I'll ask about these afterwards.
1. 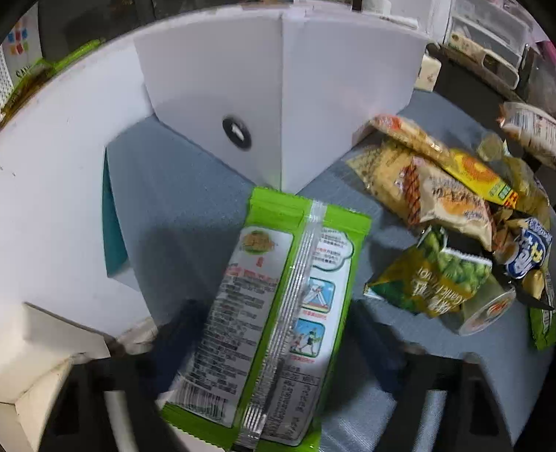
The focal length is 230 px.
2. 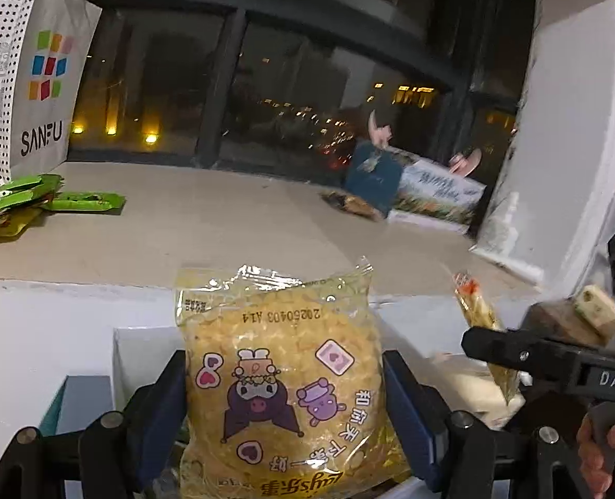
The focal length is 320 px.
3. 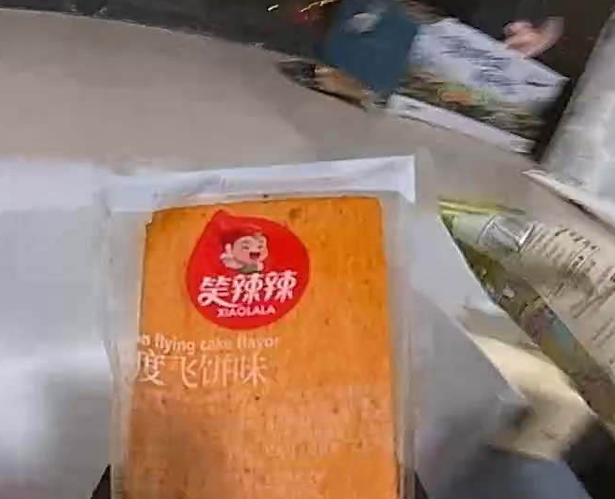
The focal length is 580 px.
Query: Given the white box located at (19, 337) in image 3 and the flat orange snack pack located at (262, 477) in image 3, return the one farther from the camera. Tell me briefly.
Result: The white box.
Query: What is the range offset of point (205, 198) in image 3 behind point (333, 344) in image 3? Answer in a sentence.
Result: The gap is 0.8 inches.
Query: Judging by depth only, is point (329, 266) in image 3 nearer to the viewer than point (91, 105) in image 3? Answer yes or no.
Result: yes
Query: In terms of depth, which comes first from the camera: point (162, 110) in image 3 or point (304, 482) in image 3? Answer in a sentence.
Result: Point (304, 482) in image 3 is closer to the camera.
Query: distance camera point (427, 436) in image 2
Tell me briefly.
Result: Maybe 2.7 inches.
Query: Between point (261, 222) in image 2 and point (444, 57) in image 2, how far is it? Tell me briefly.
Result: Best guess: 32.3 inches.
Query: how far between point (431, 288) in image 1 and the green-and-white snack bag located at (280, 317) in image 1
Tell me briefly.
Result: Around 3.2 inches.
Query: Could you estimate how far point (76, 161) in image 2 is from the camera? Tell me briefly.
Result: 24.5 inches.
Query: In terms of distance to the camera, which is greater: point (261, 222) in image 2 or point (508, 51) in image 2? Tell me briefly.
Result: Point (508, 51) in image 2.
